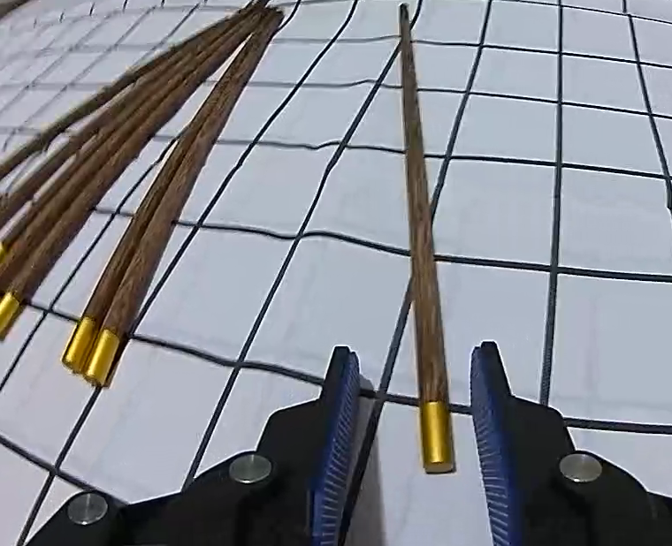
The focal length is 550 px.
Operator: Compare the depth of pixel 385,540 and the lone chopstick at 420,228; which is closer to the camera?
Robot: Pixel 385,540
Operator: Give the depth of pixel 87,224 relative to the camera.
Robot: 0.196 m
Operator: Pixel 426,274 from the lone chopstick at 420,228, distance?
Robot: 0.018 m
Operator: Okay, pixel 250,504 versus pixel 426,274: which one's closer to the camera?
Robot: Pixel 250,504
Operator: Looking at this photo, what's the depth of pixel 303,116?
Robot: 0.220 m
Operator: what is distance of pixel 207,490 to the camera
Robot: 0.076 m
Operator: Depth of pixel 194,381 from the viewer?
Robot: 0.143 m
